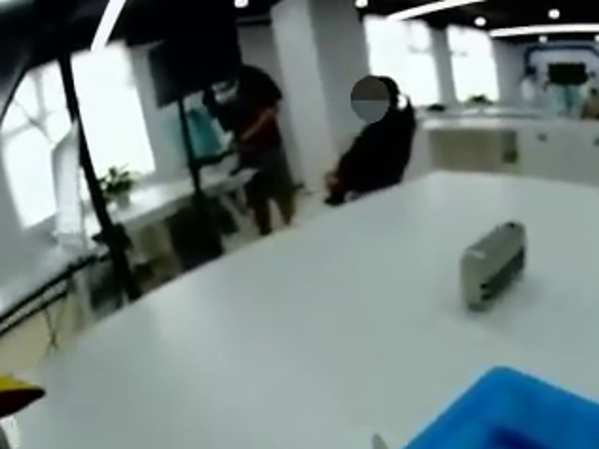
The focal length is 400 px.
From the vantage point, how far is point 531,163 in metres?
2.34

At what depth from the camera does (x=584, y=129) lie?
1986 millimetres

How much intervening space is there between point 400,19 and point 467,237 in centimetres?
546.1

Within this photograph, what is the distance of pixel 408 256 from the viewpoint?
0.57 meters

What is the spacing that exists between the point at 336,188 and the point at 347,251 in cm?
139.8

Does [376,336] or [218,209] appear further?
[218,209]

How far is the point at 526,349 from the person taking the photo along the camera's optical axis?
1.019 ft

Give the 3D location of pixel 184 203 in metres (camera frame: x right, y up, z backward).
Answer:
(-0.604, 0.129, -2.066)

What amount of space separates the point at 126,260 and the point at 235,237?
1.51 m

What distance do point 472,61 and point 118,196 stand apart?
5242 millimetres

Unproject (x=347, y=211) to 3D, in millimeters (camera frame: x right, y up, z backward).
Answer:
(105, 29, -883)

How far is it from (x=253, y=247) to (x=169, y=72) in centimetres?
122.5

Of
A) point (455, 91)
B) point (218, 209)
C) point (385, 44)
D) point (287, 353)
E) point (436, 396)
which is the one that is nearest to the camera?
point (436, 396)

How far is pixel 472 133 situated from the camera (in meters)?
3.21

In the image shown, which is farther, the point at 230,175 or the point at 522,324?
the point at 230,175

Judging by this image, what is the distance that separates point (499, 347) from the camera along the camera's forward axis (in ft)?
1.06

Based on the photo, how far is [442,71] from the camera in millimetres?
5479

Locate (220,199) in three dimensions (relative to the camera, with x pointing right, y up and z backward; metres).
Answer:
(-0.450, 0.151, -2.276)

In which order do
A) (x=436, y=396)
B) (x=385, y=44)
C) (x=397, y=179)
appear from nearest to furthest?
(x=436, y=396), (x=397, y=179), (x=385, y=44)

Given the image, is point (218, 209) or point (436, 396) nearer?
point (436, 396)

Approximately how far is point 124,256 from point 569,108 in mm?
5322

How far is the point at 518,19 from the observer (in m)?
4.90

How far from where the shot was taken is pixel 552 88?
14.219 feet
